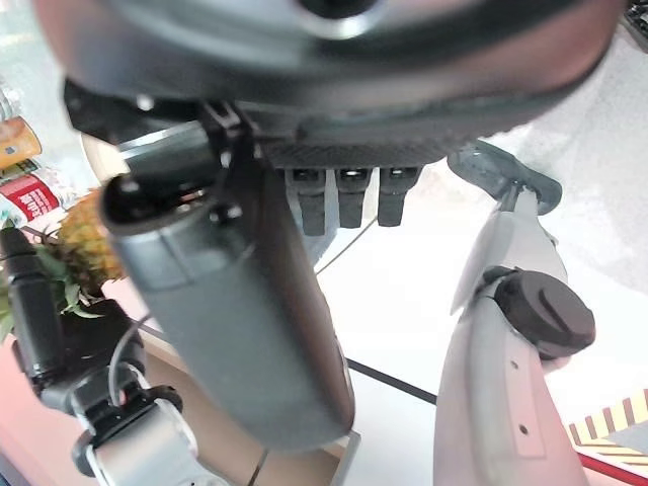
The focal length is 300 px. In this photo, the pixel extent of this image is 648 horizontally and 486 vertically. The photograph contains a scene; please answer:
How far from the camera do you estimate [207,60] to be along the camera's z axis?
41 millimetres

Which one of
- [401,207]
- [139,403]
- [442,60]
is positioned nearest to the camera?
[442,60]

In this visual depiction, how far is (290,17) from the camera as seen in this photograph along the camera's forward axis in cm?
3.8

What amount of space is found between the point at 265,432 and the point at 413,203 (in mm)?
639

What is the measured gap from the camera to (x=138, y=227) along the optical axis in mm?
44

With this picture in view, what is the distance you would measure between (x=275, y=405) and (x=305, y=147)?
0.060 meters

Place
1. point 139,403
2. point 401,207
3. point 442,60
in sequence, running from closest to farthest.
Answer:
1. point 442,60
2. point 401,207
3. point 139,403

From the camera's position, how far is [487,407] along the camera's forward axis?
0.633 ft

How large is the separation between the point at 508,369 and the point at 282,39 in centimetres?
25.0

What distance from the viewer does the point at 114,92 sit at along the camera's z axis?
46 millimetres

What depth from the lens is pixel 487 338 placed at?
0.238 meters

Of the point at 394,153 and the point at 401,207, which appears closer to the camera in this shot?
the point at 394,153

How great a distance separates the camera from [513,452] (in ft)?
0.562

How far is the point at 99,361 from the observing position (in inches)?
8.99

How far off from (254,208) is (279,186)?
0.012 m

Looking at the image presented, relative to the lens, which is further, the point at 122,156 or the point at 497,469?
the point at 497,469

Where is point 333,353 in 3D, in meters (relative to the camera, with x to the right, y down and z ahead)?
(0.003, 0.025, 0.073)

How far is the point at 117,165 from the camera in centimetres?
37.4

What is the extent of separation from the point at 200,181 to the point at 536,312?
27.6 centimetres

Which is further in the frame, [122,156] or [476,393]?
[476,393]

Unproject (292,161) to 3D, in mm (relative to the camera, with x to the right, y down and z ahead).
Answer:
(-9, -26, 86)

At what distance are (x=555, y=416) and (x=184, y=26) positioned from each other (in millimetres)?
272

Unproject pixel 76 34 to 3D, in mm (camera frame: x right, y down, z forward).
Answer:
(-32, -28, 38)
